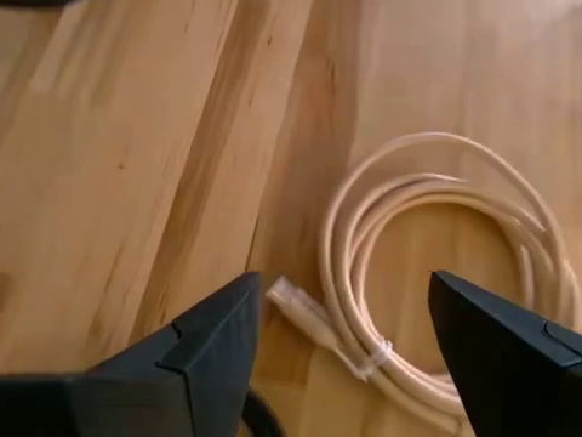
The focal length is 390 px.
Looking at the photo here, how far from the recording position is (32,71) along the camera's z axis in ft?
0.706

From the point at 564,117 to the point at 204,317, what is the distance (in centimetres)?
29.4

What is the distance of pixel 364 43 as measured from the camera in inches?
9.95

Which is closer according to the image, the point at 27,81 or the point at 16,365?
the point at 16,365

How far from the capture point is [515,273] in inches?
8.95

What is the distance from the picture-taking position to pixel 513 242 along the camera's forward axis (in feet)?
0.757

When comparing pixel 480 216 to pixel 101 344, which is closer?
pixel 101 344

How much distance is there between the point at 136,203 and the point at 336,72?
141 millimetres

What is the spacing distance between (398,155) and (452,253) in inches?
2.60

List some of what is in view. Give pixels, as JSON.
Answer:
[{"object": "white cable", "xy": [451, 267]}]

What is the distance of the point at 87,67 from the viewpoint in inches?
8.68

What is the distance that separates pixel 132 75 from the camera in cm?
22.3

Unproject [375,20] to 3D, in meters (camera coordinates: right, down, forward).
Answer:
(0.057, -0.133, 0.259)

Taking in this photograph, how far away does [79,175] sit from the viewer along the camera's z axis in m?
0.205

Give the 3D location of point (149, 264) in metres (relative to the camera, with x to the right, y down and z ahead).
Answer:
(-0.070, 0.023, 0.199)

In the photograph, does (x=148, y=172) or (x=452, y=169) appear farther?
(x=452, y=169)

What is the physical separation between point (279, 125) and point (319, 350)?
4.97 inches

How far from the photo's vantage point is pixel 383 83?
0.247m
